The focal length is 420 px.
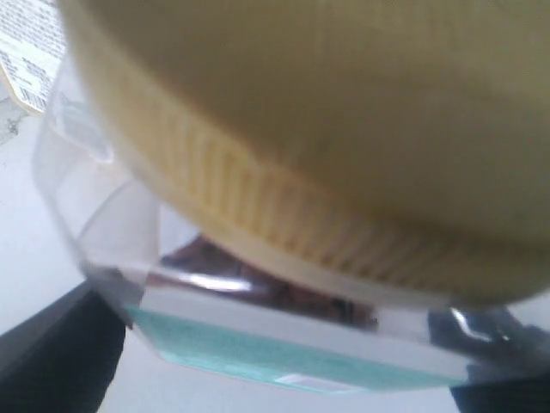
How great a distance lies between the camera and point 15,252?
17.7 centimetres

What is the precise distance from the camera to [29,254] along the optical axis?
7.00 inches

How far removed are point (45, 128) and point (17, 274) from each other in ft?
0.227

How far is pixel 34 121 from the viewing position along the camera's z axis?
20.4 centimetres

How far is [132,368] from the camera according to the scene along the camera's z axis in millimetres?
163

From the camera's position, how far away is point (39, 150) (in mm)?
198

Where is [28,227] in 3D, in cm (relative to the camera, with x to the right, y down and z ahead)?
(-10.5, 1.7, 18.2)

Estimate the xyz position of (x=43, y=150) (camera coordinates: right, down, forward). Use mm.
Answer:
(-107, -17, 198)

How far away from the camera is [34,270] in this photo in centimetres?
17.5

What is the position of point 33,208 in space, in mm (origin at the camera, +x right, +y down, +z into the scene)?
(-105, 9, 186)

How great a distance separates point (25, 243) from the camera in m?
0.179

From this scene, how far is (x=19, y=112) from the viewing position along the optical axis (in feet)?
0.674

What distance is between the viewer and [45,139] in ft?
0.656
